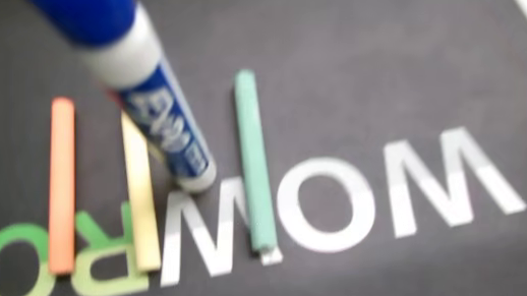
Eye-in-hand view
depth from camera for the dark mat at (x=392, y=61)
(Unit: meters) Somewhere near 0.161m.
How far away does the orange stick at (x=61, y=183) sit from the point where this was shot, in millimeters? 152mm.
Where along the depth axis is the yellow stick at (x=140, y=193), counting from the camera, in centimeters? It's 14.7cm away.
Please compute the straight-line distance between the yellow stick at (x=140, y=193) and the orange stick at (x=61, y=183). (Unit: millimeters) roughly 36mm
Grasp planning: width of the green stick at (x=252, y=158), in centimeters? 1.0cm wide.
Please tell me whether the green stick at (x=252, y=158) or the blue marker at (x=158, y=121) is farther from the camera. The green stick is farther.
